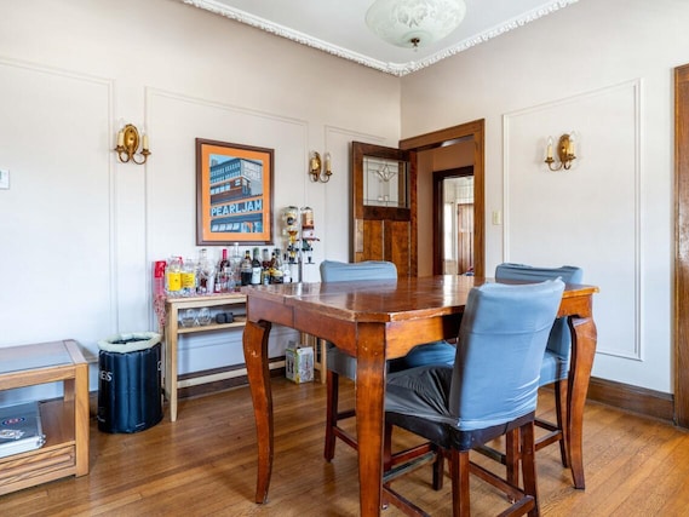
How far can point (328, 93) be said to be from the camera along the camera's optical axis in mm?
3933

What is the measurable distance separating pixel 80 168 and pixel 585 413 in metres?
3.58

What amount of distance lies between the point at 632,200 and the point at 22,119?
3.81m

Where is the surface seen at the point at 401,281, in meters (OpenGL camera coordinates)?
(0.29, -0.12, -2.19)

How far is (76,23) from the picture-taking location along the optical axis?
277cm

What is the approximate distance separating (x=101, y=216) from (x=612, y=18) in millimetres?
3631

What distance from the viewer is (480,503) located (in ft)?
5.86

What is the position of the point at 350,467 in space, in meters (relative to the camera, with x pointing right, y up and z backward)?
(0.03, -1.01, -2.08)

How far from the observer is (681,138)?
2.51m

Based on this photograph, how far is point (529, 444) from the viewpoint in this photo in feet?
4.83

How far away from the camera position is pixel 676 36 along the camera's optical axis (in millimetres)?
2558

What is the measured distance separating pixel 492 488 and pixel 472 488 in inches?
3.6

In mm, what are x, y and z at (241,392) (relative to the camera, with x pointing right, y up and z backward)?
(-754, -988, -3191)

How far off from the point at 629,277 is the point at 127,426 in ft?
10.6

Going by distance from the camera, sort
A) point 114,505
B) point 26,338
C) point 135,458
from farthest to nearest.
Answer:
point 26,338
point 135,458
point 114,505

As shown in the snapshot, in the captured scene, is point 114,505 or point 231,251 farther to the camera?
point 231,251

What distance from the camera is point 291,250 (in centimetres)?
356

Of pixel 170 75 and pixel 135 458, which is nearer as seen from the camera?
pixel 135 458

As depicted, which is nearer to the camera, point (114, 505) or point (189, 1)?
point (114, 505)

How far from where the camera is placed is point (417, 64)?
13.6 feet

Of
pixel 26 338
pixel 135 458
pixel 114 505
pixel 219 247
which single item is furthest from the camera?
pixel 219 247

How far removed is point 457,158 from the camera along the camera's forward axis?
5560mm

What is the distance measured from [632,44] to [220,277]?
3189mm
